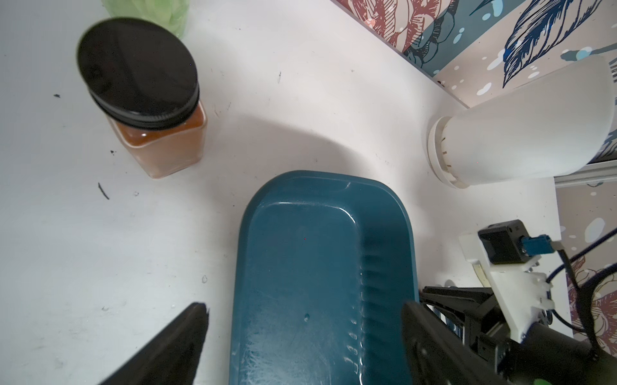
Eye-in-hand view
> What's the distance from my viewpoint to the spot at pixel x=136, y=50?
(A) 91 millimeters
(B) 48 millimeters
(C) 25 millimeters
A
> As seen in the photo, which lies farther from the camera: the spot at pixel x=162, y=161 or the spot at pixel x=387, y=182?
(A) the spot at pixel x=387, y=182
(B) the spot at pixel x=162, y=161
A
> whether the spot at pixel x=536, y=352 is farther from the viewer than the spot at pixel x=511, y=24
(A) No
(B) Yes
A
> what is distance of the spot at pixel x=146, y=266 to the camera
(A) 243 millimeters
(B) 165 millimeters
B
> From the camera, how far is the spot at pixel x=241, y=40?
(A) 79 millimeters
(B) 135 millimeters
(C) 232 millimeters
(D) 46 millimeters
C
